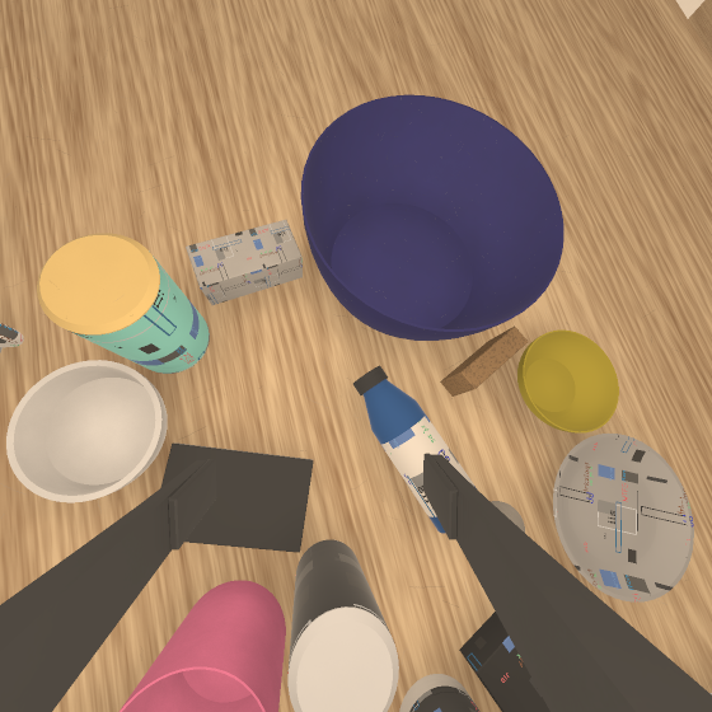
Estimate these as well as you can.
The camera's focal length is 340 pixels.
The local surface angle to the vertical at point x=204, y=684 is 90 degrees.
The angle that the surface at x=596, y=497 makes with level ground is 0 degrees.
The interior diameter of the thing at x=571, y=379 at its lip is 3.8 in.
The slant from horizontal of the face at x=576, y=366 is 36 degrees.
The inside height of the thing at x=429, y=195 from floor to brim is 3.9 in.
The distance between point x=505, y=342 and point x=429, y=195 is 7.3 in.
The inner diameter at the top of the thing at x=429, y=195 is 8.3 in.
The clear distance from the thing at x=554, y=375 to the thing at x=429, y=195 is 2.0 in.
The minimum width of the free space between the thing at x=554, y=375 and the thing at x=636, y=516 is 0.5 in.
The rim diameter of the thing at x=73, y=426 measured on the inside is 3.8 in.
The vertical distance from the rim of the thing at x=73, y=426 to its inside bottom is 1.0 in.
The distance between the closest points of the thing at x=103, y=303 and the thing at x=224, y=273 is 0.5 in.
